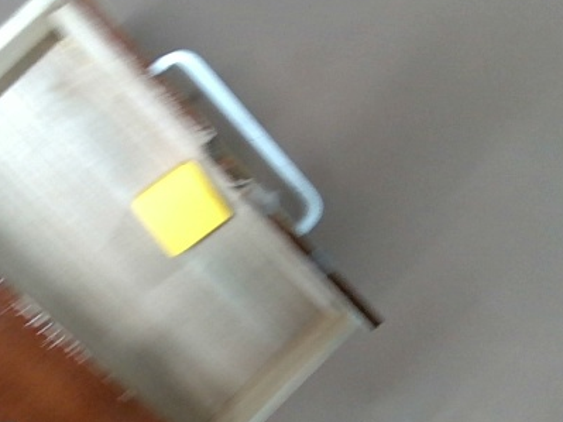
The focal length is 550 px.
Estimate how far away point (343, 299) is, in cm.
40.4
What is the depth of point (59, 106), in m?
0.40
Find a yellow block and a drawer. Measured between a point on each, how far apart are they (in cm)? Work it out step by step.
Yellow block: at (181, 206), depth ≈ 37.9 cm
Drawer: at (40, 143), depth ≈ 40.4 cm
Offset in the image plane ≈ 11.6 cm
Depth offset = 40.4 − 37.9 = 2.5 cm
Distance = √(offset in the image plane² + depth offset²) = √(11.6² + 2.5²) = 11.9 cm
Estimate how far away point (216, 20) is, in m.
0.53
